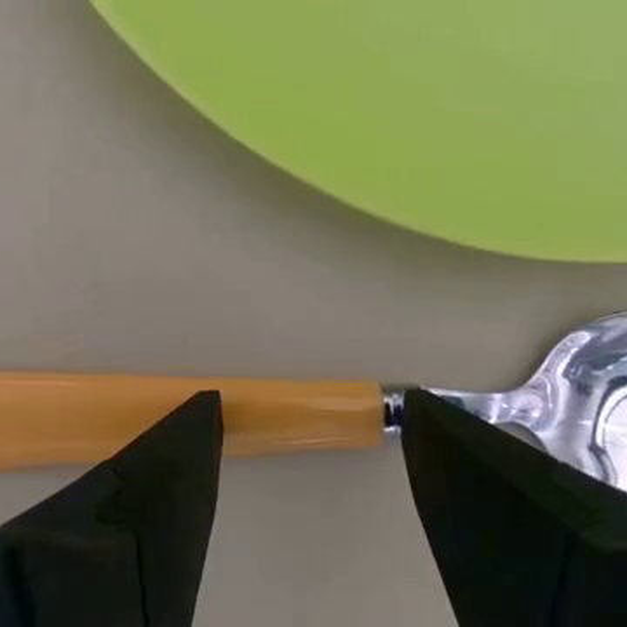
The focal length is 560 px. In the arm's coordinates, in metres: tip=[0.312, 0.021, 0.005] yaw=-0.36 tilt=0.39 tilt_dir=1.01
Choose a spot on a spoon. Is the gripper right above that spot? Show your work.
Spoon: pixel (356, 413)
Where the gripper would land: (304, 407)
Offset right in the image ≈ 0.010 m
Offset up in the image ≈ -0.002 m
Image right, in the arm's axes = (cos(yaw), sin(yaw)) = (cos(-0.36), sin(-0.36)) = (0.936, -0.352)
Image up, in the arm's axes = (-sin(yaw), cos(yaw)) = (0.352, 0.936)
Move = offset right × image right + offset up × image up = 0.010 × (0.936, -0.352) + (-0.002) × (0.352, 0.936) = (0.009, -0.005) m
Goal = tip + move = (0.312, 0.021) + (0.009, -0.005) = (0.321, 0.016) m
Length of the move = √(0.009² + (-0.005)²) = 0.010 m
Lined up (within 0.02 m)? 0.010 < 0.02, so yes
